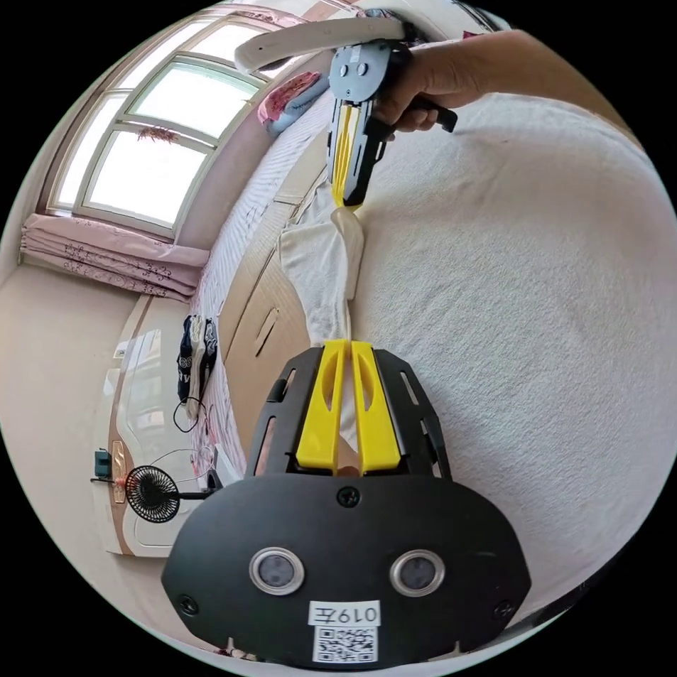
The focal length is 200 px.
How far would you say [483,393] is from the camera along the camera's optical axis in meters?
0.15

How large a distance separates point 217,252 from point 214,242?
28.93 inches

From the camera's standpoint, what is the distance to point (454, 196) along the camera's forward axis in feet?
0.61

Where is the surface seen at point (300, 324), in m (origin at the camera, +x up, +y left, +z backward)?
(0.027, 0.071, -0.374)

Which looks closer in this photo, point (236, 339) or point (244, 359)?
point (244, 359)

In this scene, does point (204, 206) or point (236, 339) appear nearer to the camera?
point (236, 339)

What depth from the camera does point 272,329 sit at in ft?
1.50

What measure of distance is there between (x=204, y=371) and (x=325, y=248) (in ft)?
3.09

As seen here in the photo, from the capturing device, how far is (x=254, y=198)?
1158mm

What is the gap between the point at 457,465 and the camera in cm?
14.6

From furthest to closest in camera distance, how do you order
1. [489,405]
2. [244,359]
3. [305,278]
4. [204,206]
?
[204,206] > [244,359] > [305,278] > [489,405]

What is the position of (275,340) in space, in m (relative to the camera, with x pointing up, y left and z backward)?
(-0.004, 0.140, -0.434)

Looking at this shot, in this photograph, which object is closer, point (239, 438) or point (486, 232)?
point (486, 232)

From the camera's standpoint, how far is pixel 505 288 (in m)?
0.14

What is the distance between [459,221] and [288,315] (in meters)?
0.35

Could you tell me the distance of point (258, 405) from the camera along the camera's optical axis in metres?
0.45

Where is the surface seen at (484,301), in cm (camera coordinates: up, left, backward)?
(3.6, -13.9, -15.8)

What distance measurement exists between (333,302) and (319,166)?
51.8 centimetres

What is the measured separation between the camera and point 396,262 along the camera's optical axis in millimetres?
238

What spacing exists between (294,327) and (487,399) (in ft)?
1.11

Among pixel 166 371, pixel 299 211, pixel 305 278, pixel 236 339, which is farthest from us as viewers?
pixel 166 371

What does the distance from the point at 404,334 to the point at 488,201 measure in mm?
189

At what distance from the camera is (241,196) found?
67.93 inches
